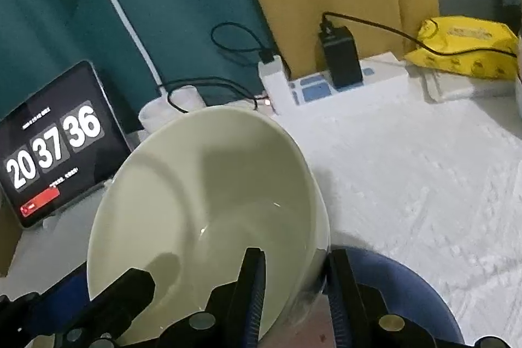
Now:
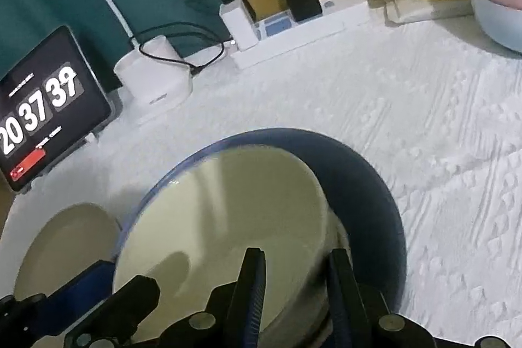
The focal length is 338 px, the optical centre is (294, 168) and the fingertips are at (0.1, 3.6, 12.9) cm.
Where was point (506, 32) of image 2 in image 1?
out of view
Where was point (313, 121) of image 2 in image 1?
[356, 206]
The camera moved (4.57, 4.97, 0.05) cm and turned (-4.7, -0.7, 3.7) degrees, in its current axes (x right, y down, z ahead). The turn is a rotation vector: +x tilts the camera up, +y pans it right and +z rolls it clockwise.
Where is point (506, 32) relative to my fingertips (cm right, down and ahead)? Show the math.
In image 1: out of view, so can't triangulate
Depth: about 23.8 cm
Right of the camera: about 18.9 cm
Down from the camera: about -12.1 cm
Offset = (right, down, depth) - fingertips = (18.9, -12.1, 23.8) - (0.1, 3.6, 12.9) = (18.8, -15.7, 10.9) cm
Between the fingers? no
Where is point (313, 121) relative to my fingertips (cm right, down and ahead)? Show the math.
In image 1: (356, 206)
Lens distortion: small
Corrected for the turn = (356, 206) rotated by (4.7, 0.7, -3.7) degrees = (361, 174)
Disparity in y = 174 - 121 = 53 px
Pixels from centre = 174 - 168 = 6 px
Depth = (focal length * move down - pixels from centre * move ahead) / disparity = (338 * 4.97 - 6 * 0.05) / 53 = (1679.86 - 0.3) / 53 = 1679.56 / 53 = 31.7 cm
Right of the camera = (x - centre x) * depth / focal length = (313 - 294) * 31.7 / 338 = 1.8 cm
Down from the camera = (y - centre y) * depth / focal length = (121 - 168) * 31.7 / 338 = -4.4 cm
Offset = (right, down, depth) - fingertips = (1.8, -4.4, 31.7) - (0.1, 3.6, 12.9) = (1.7, -8.0, 18.8) cm
Between the fingers? no
